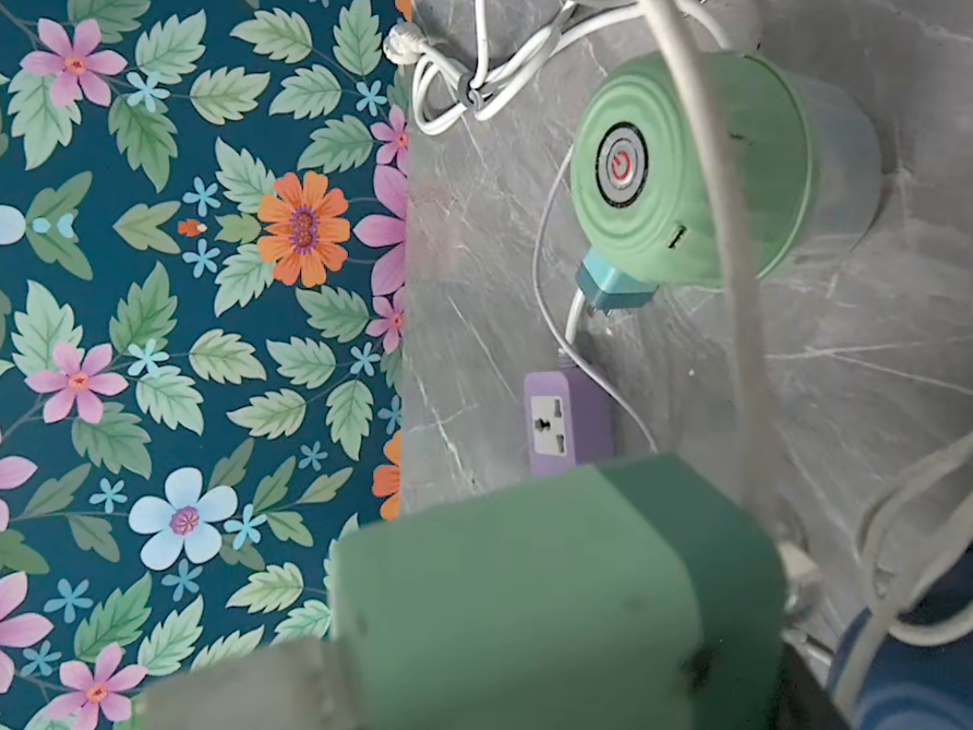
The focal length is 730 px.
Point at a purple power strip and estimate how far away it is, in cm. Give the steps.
Location: (565, 402)
Opposite edges: (527, 424), (612, 417)
Size in pixels = sqrt((612 - 527)**2 + (424 - 417)**2) = 85 px
Real size ~ 5.4 cm
Depth = focal length * real size / size in pixels = 730 * 5.4 / 85 = 46.4 cm
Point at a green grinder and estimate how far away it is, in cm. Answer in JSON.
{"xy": [805, 146], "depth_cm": 26.3}
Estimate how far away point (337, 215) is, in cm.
73.8
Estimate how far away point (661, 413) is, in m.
0.41
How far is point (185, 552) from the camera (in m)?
0.70
